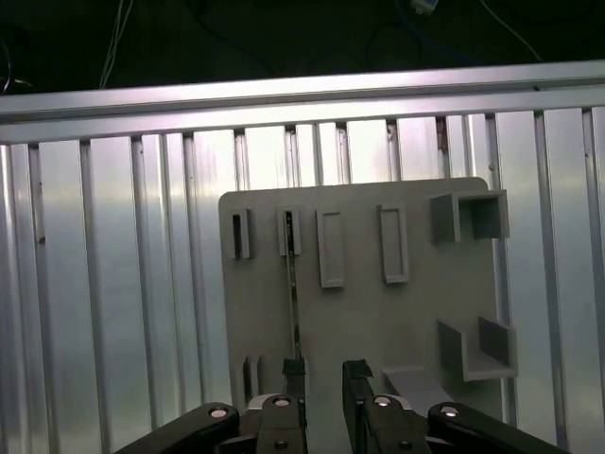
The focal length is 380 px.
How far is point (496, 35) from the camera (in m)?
1.13
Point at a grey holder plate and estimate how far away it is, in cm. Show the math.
Position in the image: (376, 278)
Edge pixels: (227, 325), (495, 309)
Span in pixels = sqrt((495 - 227)**2 + (325 - 309)**2) = 268 px
Actual span ~ 20.5 cm
Distance = focal length * actual span / span in pixels = 380 * 20.5 / 268 = 29.1 cm
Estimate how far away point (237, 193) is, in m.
0.28
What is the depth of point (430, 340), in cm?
28.4
